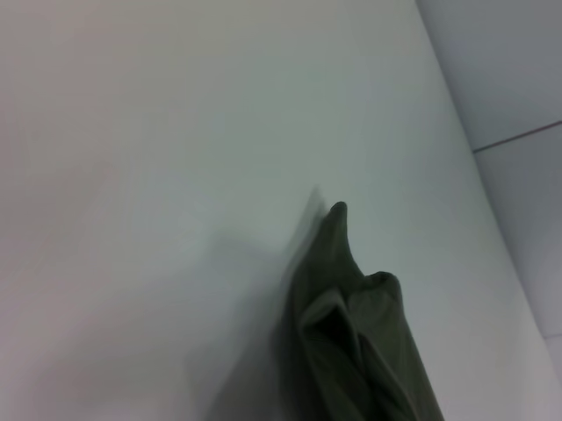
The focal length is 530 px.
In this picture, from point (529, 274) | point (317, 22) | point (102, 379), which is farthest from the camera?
point (529, 274)

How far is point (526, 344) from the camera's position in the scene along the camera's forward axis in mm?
846

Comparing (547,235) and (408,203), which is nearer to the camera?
(408,203)

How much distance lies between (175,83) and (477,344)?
1.558 ft

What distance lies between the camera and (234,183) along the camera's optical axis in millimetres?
258

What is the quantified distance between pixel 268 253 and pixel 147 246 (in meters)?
0.084

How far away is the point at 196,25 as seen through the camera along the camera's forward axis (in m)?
0.266

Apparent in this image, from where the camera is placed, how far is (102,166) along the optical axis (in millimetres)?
185

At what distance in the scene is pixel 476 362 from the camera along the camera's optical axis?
1.819 feet

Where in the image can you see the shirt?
[350,333]

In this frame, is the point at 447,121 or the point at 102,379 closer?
the point at 102,379

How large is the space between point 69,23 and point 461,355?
0.457 m

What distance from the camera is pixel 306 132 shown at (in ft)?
1.151

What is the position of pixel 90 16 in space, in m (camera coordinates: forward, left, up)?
(0.202, 0.069, 0.074)

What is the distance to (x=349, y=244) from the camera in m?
0.362

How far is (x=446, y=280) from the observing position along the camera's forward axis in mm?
553

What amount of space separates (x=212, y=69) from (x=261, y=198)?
0.069 meters

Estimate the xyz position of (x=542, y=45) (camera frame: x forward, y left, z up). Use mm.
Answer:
(829, -410, 260)
